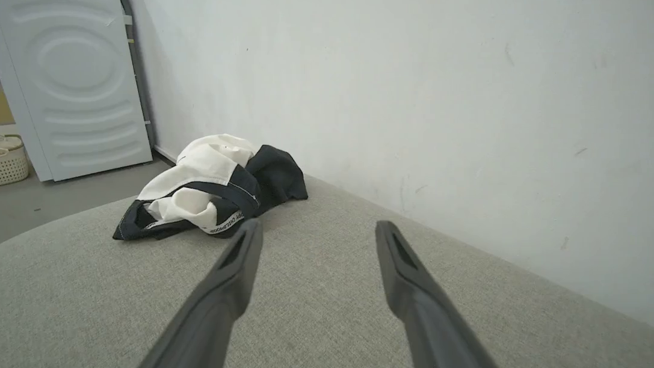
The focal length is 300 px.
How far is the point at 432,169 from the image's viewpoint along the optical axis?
51.2cm

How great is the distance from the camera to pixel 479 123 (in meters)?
0.440

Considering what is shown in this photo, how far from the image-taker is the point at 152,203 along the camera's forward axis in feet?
1.122

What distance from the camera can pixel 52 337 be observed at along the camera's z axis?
0.222 meters

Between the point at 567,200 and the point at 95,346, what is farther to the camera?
the point at 567,200

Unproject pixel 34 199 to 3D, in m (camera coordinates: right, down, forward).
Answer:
(-1.212, 0.065, 1.159)

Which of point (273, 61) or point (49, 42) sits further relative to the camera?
point (49, 42)

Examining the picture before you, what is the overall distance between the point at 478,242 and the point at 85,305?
517 mm

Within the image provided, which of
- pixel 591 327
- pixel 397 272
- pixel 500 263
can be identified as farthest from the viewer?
pixel 500 263

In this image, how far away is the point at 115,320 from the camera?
0.232 m

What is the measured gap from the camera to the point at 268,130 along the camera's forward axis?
0.816 meters

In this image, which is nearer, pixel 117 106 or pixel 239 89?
pixel 239 89

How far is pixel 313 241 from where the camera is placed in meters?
0.339

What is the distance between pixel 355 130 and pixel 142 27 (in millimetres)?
1184

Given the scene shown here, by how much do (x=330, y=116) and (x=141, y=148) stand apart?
121.7 centimetres

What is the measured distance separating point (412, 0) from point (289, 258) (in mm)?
424

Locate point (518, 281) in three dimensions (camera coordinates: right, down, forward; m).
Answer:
(0.199, 0.102, 0.309)

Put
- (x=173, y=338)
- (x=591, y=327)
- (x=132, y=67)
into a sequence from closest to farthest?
1. (x=173, y=338)
2. (x=591, y=327)
3. (x=132, y=67)

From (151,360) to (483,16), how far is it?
0.492 meters

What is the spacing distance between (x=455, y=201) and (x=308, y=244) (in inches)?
11.33

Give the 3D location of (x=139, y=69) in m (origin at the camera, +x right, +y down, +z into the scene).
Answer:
(-0.896, -0.547, 1.385)

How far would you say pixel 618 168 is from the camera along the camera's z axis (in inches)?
13.50

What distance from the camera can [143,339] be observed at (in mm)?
217
